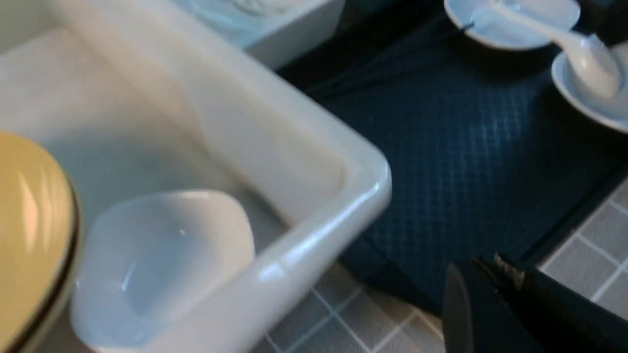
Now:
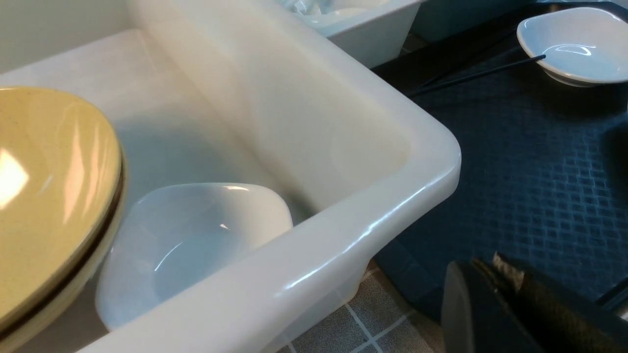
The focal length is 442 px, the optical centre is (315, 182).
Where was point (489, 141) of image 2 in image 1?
[426, 113]
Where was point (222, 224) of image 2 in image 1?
[181, 230]
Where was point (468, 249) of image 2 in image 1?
[414, 221]
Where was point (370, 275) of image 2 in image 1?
hidden
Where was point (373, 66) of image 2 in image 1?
[309, 51]
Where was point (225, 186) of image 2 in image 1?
[182, 195]
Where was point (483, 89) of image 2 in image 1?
[418, 59]
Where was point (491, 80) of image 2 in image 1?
[425, 48]
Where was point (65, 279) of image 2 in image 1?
[40, 318]
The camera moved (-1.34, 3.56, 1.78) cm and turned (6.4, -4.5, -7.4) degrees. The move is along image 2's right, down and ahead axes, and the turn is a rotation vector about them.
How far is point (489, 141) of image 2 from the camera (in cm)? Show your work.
Match in image 1: (426, 113)
Lens distortion: small
Without the rotation = (426, 113) rotated by (-6.4, 4.5, 7.4) degrees = (467, 179)
Parallax in y = 179 - 141 = 38 px
Pixels from centre = 179 - 182 = -3 px
Depth = (focal length · move down - pixels from centre · move ahead) / parallax = (442 · 3.56 - (-3) · 1.78) / 38 = (1573.52 - (-5.34)) / 38 = 1578.86 / 38 = 41.5 cm
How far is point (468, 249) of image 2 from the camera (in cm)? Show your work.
Match in image 1: (414, 221)
Lens distortion: small
Without the rotation = (414, 221) rotated by (-6.4, 4.5, 7.4) degrees = (444, 288)
Parallax in y = 288 - 249 = 39 px
Pixels from centre = 288 - 182 = 106 px
Depth = (focal length · move down - pixels from centre · move ahead) / parallax = (442 · 3.56 - 106 · 1.78) / 39 = (1573.52 - 188.68) / 39 = 1384.84 / 39 = 35.5 cm
